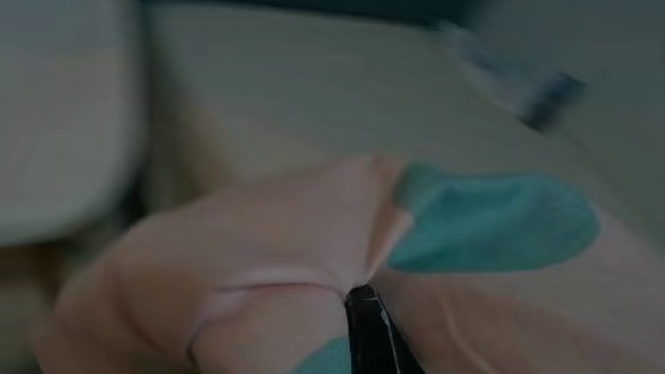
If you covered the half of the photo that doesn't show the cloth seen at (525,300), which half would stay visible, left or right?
Right.
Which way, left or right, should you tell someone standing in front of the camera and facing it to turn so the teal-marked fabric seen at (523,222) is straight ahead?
Left.
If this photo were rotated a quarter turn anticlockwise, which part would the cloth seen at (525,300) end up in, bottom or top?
Top.
